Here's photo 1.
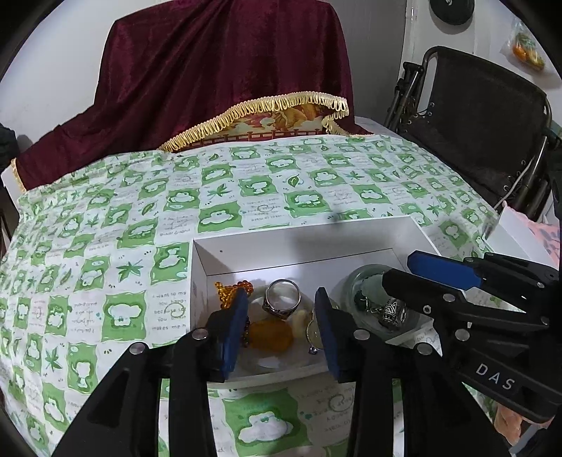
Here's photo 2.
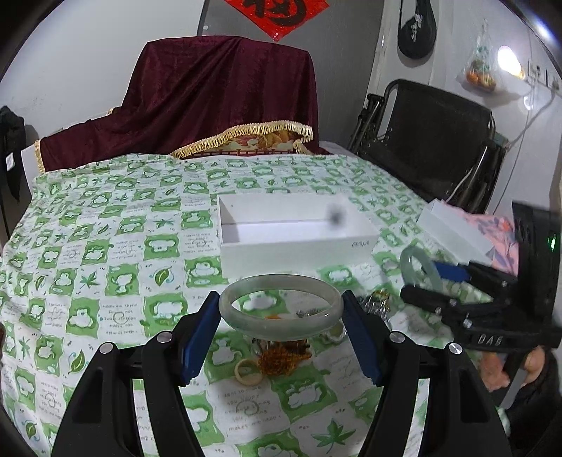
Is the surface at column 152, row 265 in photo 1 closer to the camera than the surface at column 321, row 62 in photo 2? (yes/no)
Yes.
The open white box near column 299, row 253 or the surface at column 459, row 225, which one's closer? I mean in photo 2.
open white box near column 299, row 253
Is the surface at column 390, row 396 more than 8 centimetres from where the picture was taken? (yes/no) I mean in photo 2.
No.
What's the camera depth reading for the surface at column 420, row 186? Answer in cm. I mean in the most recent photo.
60.3
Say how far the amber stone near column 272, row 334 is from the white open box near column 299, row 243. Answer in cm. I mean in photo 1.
7.0
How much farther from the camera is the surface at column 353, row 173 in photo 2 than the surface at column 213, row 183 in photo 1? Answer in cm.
28.0
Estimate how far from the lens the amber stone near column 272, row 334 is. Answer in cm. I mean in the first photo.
13.1
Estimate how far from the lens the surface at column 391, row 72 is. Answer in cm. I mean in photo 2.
66.8
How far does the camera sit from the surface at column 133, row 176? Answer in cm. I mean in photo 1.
27.8
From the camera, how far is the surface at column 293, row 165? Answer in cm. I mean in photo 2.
48.9
